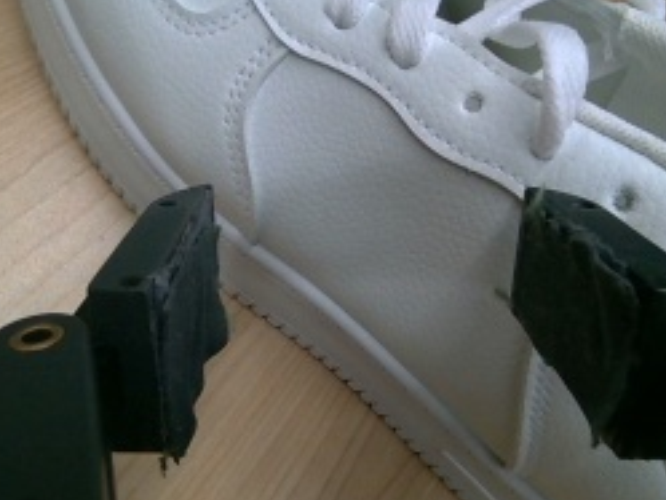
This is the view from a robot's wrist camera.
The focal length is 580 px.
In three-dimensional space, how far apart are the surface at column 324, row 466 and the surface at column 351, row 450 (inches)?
0.4
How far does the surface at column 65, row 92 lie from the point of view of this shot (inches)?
6.0
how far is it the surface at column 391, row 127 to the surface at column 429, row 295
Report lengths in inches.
1.5
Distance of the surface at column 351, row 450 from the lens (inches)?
6.6
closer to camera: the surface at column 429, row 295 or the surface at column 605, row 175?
surface at column 605, row 175
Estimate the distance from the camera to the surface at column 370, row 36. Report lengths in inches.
4.6
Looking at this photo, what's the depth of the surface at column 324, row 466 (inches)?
6.4
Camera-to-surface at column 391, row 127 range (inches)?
4.6
